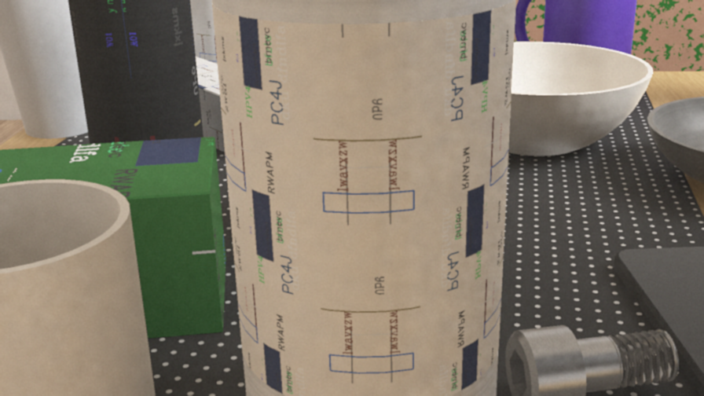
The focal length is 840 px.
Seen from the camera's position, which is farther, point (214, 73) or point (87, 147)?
point (214, 73)

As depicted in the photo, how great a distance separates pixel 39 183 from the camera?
300mm

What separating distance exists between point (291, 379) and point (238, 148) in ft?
0.24

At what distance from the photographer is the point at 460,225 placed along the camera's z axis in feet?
0.78

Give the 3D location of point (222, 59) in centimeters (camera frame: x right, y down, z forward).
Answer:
(-3.6, -3.9, 23.5)

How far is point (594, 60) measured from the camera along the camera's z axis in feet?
2.04

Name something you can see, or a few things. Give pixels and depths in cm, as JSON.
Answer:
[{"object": "bowl", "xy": [570, 112], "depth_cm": 51.7}, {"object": "bolt", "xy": [586, 361], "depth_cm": 30.3}]

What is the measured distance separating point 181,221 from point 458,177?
154mm

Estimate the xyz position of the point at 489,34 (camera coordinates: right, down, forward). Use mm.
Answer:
(36, -43, 222)

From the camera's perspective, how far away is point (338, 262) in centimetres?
23.3

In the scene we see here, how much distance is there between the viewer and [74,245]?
0.31 meters

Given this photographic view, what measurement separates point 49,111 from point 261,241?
429 mm

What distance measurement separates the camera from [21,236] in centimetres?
30.6

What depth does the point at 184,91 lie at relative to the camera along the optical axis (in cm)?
52.5

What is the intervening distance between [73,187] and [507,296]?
7.94 inches

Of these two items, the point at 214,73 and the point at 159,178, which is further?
the point at 214,73

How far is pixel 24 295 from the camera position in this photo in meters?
0.24

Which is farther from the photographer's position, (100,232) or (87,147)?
(87,147)
